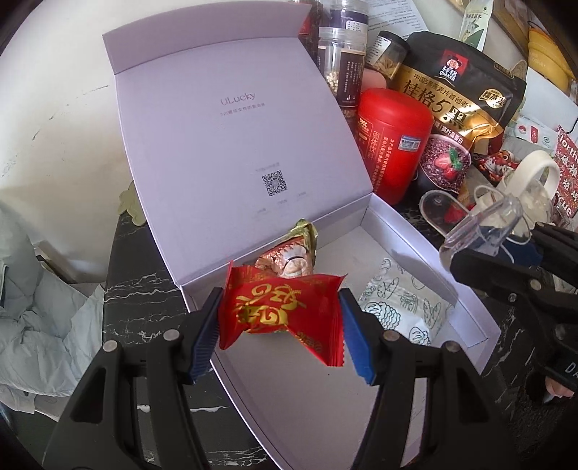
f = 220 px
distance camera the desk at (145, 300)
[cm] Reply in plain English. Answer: From the look of it, the desk at (145, 300) is 21.0 centimeters from the camera.
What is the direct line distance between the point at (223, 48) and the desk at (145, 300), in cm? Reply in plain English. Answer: The point at (223, 48) and the desk at (145, 300) are 29.3 centimeters apart.
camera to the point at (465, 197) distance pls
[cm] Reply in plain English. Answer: The distance between the camera and the point at (465, 197) comes out to 27.0 centimeters.
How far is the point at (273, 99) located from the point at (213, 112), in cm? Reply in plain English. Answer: The distance from the point at (273, 99) to the point at (213, 112) is 6.1 centimeters.
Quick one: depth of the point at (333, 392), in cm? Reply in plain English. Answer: The point at (333, 392) appears at a camera distance of 15.5 centimeters.
